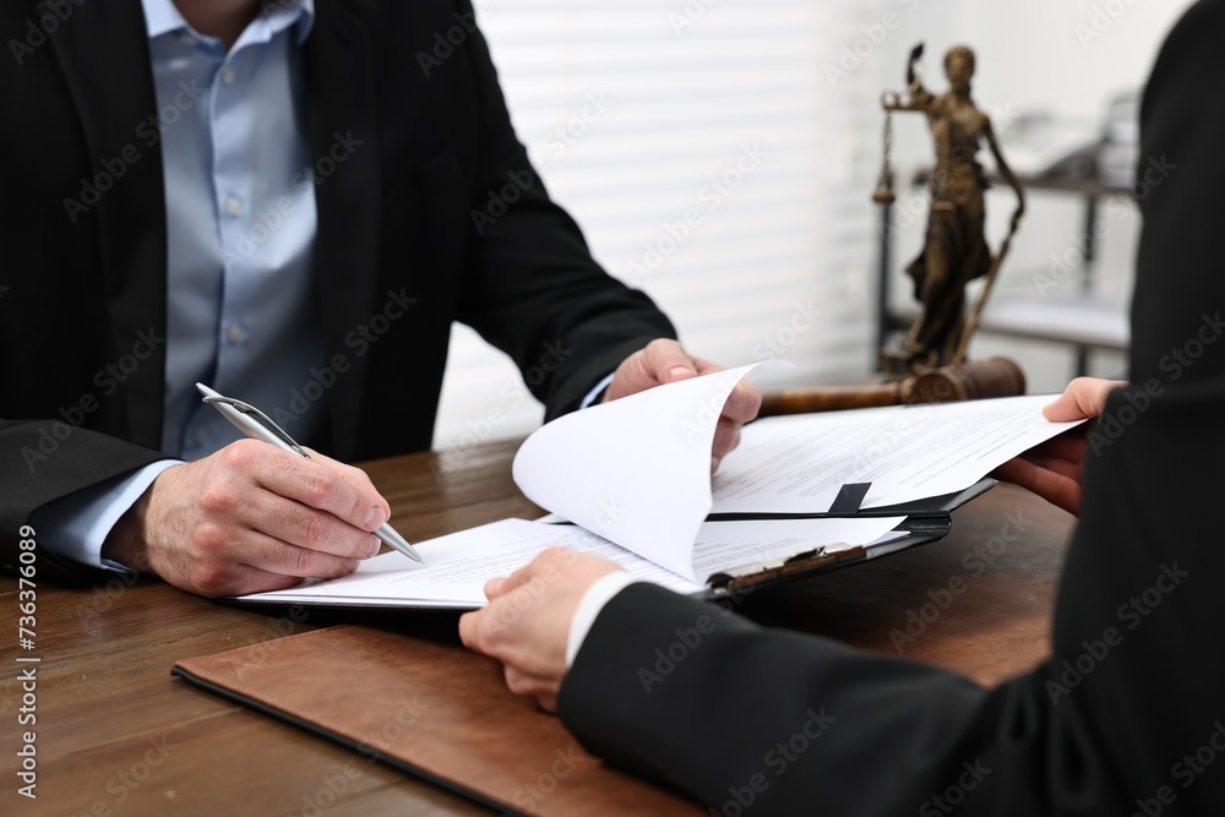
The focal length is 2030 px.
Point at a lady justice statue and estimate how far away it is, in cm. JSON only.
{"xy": [948, 214], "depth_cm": 136.6}
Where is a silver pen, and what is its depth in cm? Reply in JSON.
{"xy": [287, 442], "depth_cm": 102.2}
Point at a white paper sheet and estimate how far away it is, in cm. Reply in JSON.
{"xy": [524, 542], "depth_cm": 102.5}
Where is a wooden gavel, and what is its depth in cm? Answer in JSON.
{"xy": [908, 390], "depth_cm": 123.7}
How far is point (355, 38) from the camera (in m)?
1.403
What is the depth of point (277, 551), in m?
0.975
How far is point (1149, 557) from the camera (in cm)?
74.6
